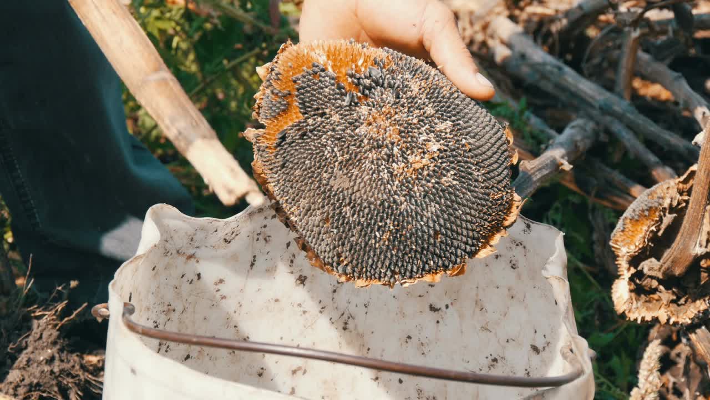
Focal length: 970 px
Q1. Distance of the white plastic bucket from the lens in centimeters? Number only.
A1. 73.9

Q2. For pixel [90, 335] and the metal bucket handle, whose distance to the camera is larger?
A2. pixel [90, 335]

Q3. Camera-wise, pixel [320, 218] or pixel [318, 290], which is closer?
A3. pixel [320, 218]

